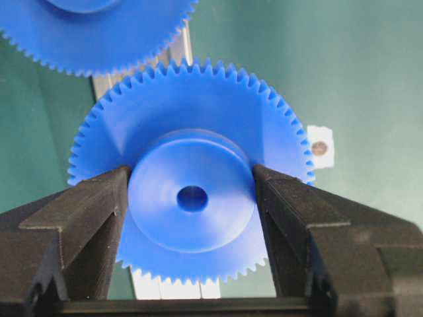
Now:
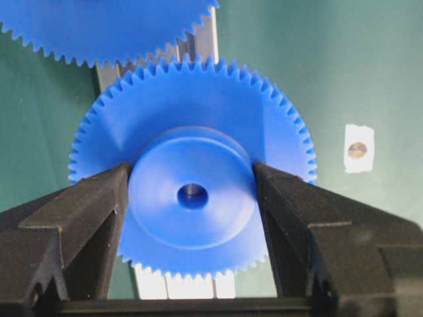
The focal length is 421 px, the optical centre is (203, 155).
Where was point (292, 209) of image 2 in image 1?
on the gripper
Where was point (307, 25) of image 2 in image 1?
[267, 39]
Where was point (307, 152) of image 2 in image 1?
moved
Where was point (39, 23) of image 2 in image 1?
[42, 37]
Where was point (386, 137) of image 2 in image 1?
[344, 135]
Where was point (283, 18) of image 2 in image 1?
[247, 34]
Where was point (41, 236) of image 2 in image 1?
on the gripper
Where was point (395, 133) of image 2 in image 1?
[351, 132]
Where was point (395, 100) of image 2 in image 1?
[349, 103]
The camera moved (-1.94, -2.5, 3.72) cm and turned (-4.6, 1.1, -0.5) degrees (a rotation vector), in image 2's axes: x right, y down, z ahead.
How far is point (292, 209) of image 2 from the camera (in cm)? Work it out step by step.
Same point in image 1: it moves with the camera, so can't triangulate
Depth by eye ~ 11.7 cm
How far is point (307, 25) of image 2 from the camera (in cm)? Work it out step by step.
Same point in image 1: (267, 39)
Lens distortion: small
Without the rotation = (267, 39) rotated by (4.6, -1.1, 0.5) degrees = (261, 3)
Disparity in x = 261 - 307 = -46 px
Pixels from centre = 261 - 203 = 58 px
Depth = (focal length * move right - pixels from centre * move ahead) / disparity = (421 * (-1.94) - 58 * 3.72) / (-46) = (-816.74 - 215.76) / (-46) = -1032.5 / (-46) = 22.4 cm
